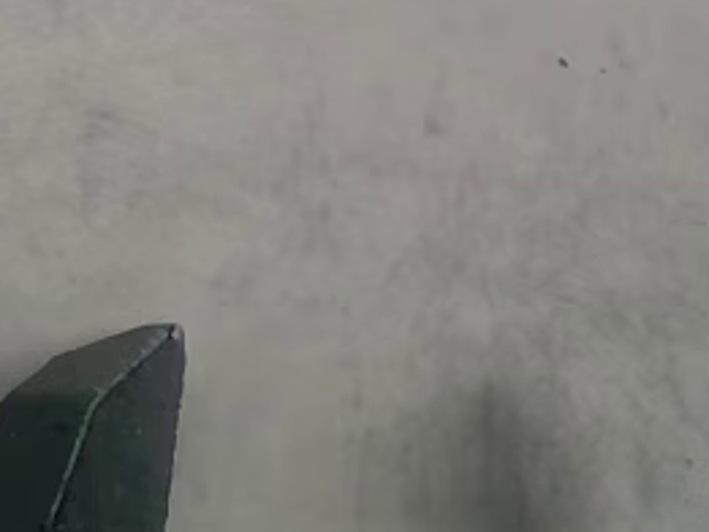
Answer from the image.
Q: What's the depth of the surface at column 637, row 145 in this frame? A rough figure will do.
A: 16 centimetres
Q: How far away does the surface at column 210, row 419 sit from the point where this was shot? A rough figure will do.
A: 10 centimetres
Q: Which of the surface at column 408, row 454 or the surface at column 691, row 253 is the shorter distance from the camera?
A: The surface at column 408, row 454
